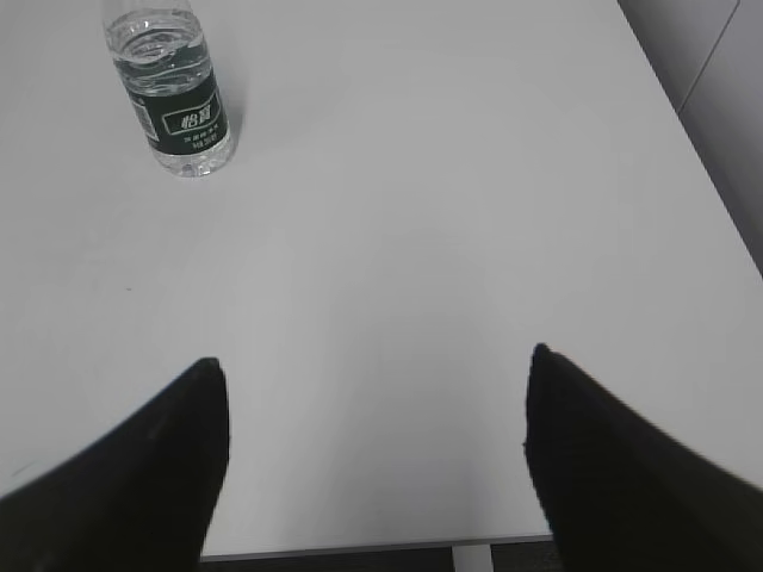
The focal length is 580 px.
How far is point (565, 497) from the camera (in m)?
0.101
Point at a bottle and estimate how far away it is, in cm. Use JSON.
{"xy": [173, 94], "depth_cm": 38.1}
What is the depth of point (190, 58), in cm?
37.5
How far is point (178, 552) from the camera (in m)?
0.091
